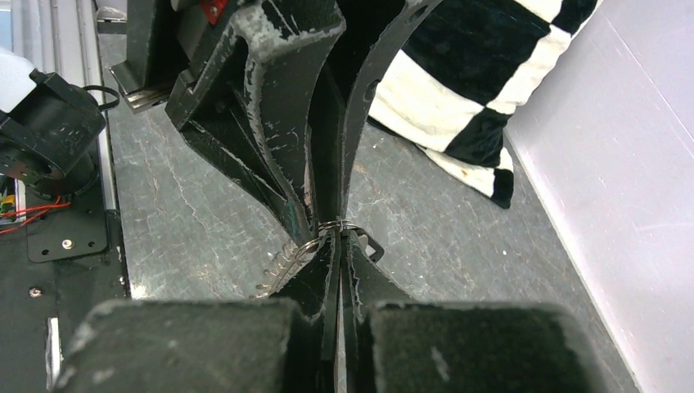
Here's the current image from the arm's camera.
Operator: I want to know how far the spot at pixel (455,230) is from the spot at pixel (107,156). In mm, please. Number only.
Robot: 509
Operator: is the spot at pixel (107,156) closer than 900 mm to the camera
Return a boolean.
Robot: true
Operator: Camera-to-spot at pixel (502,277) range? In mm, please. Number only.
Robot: 577
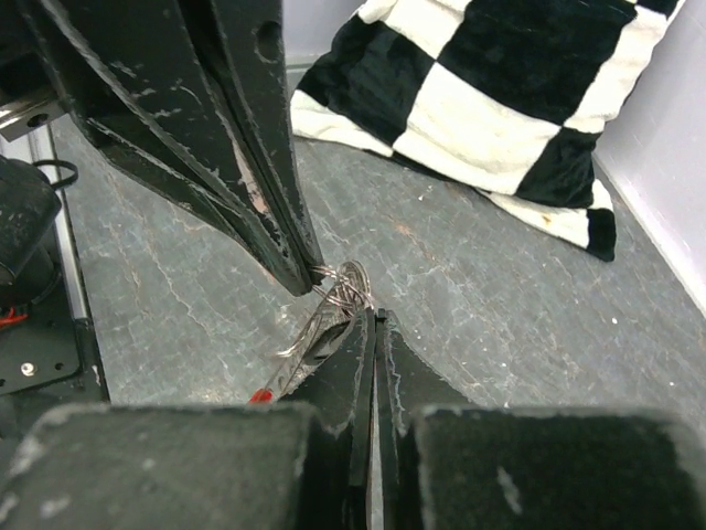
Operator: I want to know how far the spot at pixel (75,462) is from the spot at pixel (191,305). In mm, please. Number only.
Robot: 454
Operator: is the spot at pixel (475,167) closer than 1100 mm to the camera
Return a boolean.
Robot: true
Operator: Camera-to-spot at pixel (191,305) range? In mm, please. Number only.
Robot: 465
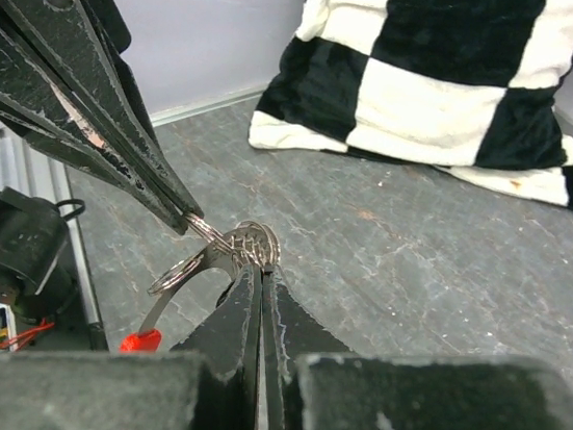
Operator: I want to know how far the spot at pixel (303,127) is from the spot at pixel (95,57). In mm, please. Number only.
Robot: 517
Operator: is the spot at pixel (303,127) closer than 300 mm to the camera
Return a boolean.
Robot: false
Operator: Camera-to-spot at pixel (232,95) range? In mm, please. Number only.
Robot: 710
